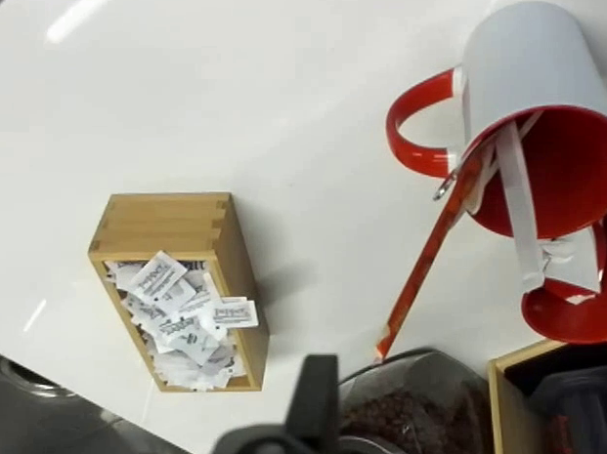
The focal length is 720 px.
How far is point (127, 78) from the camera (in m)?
0.453
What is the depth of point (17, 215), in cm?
54.8
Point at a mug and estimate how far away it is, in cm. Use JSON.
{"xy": [526, 79], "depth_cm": 35.6}
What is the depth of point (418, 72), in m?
0.446
